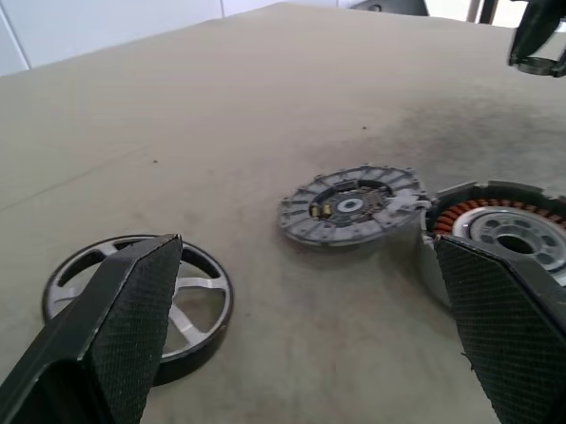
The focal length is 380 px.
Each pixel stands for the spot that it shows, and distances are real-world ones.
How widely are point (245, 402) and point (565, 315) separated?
0.413 ft

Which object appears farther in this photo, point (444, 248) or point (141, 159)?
point (141, 159)

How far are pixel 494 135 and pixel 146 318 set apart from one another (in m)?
0.33

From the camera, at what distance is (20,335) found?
0.594 feet

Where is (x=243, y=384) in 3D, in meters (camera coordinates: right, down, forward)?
(-0.017, 0.074, 0.159)

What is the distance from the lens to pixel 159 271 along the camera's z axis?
86 mm

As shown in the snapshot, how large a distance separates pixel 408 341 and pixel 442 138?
0.683 feet

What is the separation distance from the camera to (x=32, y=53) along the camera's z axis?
0.61 meters

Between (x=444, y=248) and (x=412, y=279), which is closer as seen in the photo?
(x=444, y=248)

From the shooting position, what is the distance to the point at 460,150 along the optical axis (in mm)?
302

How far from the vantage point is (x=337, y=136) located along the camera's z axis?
1.099 ft

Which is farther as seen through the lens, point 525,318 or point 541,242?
point 541,242

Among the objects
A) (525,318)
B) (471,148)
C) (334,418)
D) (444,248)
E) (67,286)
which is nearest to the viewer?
(525,318)

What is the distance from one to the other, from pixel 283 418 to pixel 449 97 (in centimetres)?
35.8

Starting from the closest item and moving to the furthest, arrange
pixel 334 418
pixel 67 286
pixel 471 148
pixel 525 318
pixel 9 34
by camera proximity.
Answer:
pixel 525 318 < pixel 334 418 < pixel 67 286 < pixel 471 148 < pixel 9 34

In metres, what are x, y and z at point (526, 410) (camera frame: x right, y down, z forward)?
(0.044, 0.036, 0.068)

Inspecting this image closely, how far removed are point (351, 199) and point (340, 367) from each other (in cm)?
9.8

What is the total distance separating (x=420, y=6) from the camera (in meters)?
1.06

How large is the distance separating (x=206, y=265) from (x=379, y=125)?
0.728 feet

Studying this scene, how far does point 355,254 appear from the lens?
0.726 ft

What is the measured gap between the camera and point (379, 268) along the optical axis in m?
0.21

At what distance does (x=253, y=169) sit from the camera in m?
0.30

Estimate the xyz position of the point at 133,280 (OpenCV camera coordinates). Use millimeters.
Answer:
(-29, 13, 71)
